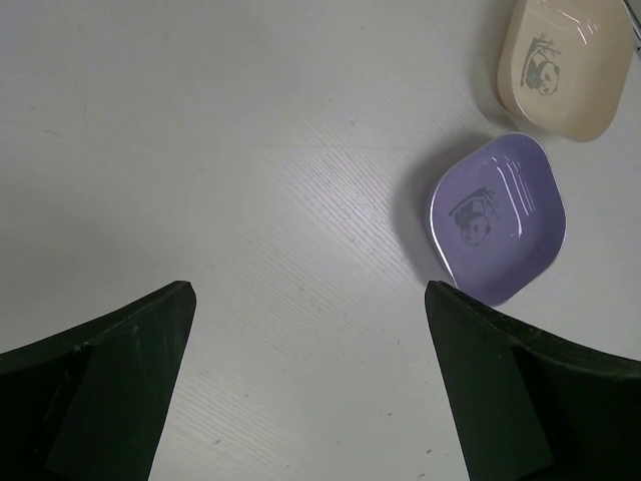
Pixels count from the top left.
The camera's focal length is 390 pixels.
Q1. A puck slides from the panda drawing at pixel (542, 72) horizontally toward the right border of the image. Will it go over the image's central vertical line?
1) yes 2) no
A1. 2

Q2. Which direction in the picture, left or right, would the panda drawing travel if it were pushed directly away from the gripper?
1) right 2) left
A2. 1

